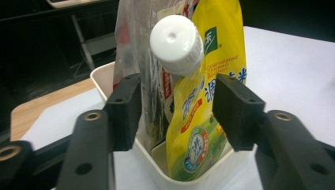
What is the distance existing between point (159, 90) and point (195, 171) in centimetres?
8.3

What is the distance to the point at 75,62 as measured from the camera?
1725 millimetres

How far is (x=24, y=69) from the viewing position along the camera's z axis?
1.472m

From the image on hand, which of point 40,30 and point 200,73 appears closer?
point 200,73

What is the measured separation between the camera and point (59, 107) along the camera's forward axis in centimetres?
35.8

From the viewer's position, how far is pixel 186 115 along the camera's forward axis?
13.8 cm

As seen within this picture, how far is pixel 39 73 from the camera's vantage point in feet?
4.987

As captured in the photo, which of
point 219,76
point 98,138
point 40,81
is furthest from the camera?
point 40,81

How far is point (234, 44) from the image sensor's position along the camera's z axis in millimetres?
157

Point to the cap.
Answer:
(176, 44)

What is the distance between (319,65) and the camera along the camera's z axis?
1.336 feet

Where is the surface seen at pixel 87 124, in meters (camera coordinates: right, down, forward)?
(-0.032, 0.012, 0.070)

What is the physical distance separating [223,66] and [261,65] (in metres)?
0.326

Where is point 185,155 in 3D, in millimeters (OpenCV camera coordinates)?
(16, 51, 145)

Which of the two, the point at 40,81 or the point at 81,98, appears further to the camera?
the point at 40,81

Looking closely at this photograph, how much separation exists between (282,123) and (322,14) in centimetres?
74.4

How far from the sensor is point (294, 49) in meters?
0.485
